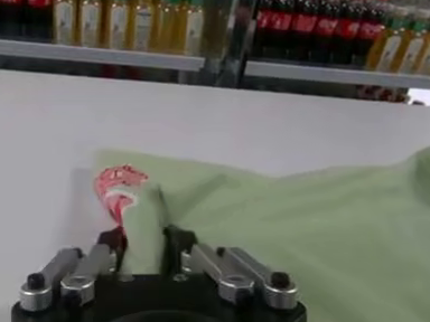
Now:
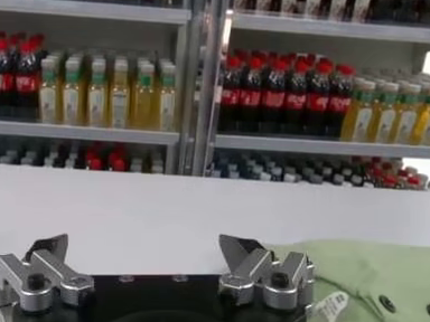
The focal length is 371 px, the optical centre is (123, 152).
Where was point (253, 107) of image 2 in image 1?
[283, 32]
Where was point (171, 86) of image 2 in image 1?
[200, 5]
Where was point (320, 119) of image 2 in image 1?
[348, 46]
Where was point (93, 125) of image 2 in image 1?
[113, 47]
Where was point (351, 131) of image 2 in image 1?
[376, 60]
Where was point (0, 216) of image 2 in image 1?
[88, 126]
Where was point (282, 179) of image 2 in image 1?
hidden
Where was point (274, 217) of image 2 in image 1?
[372, 132]
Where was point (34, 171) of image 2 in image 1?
[96, 82]
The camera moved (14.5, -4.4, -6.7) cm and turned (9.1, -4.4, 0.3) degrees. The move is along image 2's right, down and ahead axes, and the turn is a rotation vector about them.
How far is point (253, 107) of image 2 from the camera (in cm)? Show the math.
In image 1: (283, 32)
Lens distortion: small
With the camera's turn undone = (283, 32) rotated by (-9.1, 4.4, -0.3) degrees = (311, 90)
Parallax in x = 311 − 253 = 58 px
Pixels from centre = 311 − 123 = 188 px
Depth = (focal length × move right − pixels from centre × move ahead) ÷ parallax = (371 × 14.5 − 188 × (-6.7)) ÷ 58 = (5379.5 − (-1259.6)) ÷ 58 = 6639.1 ÷ 58 = 114.5 cm
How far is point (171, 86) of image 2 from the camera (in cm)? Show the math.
In image 1: (200, 5)
Lens distortion: small
With the camera's turn undone = (200, 5) rotated by (-9.1, 4.4, -0.3) degrees = (225, 67)
Parallax in x = 225 − 171 = 54 px
Pixels from centre = 225 − 123 = 102 px
Depth = (focal length × move right − pixels from centre × move ahead) ÷ parallax = (371 × 14.5 − 102 × (-6.7)) ÷ 54 = (5379.5 − (-683.4)) ÷ 54 = 6062.9 ÷ 54 = 112.3 cm
